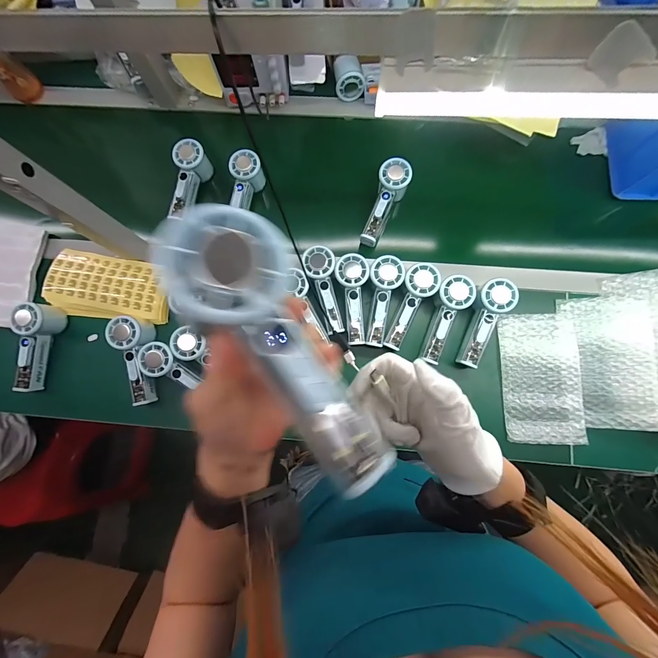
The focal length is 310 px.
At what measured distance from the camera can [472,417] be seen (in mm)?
210

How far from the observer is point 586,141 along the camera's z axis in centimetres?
61.5

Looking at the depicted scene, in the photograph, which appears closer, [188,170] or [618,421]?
[618,421]

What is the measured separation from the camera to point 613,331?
20.52 inches

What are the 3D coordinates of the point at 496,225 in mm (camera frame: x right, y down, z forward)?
(393, -243, 735)

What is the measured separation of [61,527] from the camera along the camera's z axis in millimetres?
1304

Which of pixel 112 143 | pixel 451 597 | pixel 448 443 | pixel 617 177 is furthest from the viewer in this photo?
pixel 112 143

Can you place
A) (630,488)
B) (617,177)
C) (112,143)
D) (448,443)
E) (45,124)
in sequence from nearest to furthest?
(448,443)
(617,177)
(45,124)
(112,143)
(630,488)

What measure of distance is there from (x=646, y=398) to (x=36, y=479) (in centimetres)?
140.2

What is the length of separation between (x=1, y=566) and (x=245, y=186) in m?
1.671

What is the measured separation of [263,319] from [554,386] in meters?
0.570

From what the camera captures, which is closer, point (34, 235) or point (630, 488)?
point (34, 235)

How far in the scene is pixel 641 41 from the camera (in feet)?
0.631

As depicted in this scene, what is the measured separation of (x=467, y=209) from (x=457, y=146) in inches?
5.43

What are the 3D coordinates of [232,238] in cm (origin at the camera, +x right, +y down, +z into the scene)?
(-4.4, -4.1, 14.3)

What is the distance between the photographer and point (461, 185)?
2.393 feet

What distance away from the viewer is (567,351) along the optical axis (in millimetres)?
534

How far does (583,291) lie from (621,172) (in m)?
0.226

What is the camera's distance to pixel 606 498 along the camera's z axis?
1.173 m

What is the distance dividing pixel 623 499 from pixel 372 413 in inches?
59.49

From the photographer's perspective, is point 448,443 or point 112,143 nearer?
point 448,443

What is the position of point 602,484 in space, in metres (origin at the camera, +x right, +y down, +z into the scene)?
(1.029, 0.586, 1.183)

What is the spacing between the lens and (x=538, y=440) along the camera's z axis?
520 millimetres
